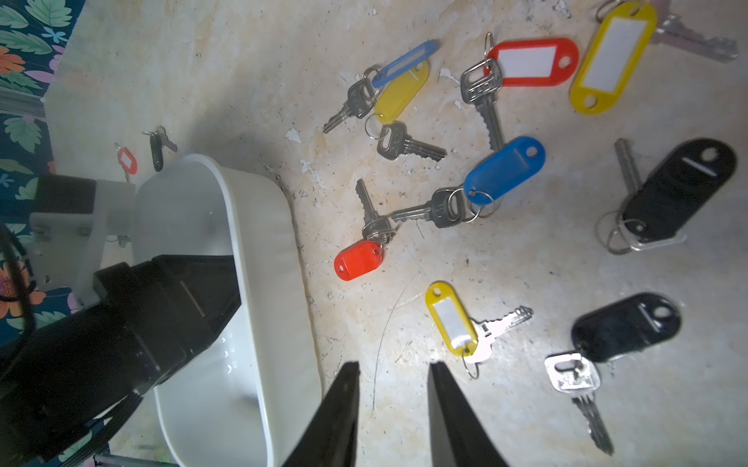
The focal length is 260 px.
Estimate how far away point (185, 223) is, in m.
0.268
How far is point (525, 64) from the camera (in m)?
0.149
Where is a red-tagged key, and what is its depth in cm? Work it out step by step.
Location: (362, 257)
Edges: (352, 245), (365, 273)
Size in the image = √((365 − 352)² + (273 − 245)²) = 31 px
Physical size ≈ 2.3 cm
Depth = focal length × physical size / size in the image = 260 × 2.3 / 31 = 19.3 cm
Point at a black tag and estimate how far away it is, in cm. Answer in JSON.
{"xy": [658, 198], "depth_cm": 12.8}
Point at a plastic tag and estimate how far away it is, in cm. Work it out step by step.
Location: (518, 161)
Edges: (493, 155), (515, 186)
Size in the image = √((515 − 493)² + (186 − 155)²) = 38 px
Physical size ≈ 2.1 cm
Depth = focal length × physical size / size in the image = 260 × 2.1 / 38 = 14.4 cm
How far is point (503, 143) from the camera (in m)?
0.158
